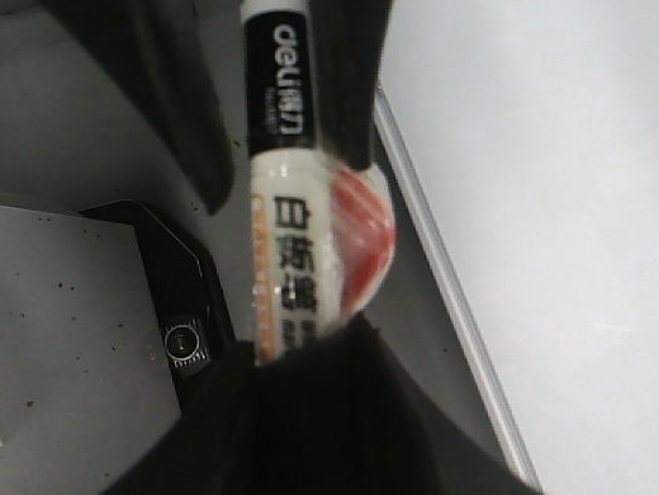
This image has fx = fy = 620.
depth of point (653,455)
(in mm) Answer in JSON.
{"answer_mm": 342}
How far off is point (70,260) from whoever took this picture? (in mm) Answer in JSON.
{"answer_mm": 703}
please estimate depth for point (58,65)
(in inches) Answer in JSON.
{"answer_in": 45.8}
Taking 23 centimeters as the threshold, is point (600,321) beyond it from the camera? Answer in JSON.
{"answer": true}
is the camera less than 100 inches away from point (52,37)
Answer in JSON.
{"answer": true}
